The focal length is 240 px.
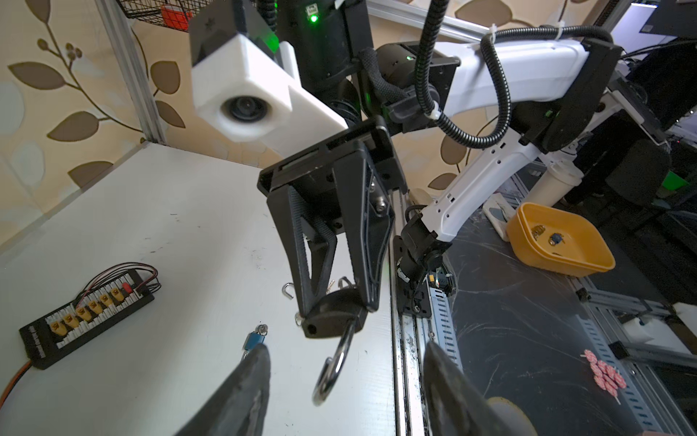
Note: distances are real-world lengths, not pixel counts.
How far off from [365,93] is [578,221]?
0.820m

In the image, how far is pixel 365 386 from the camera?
398 millimetres

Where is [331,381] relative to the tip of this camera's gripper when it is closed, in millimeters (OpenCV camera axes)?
(-6, 13, 7)

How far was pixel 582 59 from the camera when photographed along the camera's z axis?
269mm

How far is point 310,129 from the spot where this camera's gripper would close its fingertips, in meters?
0.119

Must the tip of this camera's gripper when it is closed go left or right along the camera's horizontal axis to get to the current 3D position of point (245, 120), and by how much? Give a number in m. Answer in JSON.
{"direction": "left", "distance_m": 0.048}

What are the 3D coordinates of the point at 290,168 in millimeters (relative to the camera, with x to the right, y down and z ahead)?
(-39, -32, 166)

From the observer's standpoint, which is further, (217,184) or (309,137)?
(217,184)

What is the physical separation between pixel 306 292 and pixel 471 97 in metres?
0.246

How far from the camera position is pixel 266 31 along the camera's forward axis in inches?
4.35

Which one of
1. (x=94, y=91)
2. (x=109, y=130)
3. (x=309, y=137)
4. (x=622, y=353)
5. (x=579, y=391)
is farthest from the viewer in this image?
(x=109, y=130)

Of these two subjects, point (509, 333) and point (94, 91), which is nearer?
point (509, 333)

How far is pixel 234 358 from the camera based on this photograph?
387 mm

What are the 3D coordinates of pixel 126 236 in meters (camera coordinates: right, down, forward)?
(-0.448, 0.035, 0.489)

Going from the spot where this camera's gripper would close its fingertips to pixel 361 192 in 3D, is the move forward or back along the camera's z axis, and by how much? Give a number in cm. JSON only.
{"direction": "forward", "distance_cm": 4.3}

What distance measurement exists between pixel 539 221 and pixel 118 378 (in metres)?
0.989

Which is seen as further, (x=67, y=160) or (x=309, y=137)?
(x=67, y=160)

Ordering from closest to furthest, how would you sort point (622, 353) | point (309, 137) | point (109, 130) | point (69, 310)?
point (309, 137)
point (69, 310)
point (622, 353)
point (109, 130)

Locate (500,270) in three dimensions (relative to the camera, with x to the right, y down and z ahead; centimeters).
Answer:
(39.5, 12.8, 62.9)

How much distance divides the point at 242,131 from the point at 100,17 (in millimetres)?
757

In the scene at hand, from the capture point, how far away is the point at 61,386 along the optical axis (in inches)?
12.82

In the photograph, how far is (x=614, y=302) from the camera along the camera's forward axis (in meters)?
0.613

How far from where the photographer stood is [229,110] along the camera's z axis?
0.109 meters

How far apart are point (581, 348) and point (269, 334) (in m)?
0.651

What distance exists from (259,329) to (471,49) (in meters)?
0.468

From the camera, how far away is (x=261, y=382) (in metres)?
0.086

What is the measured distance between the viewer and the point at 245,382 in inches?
2.93
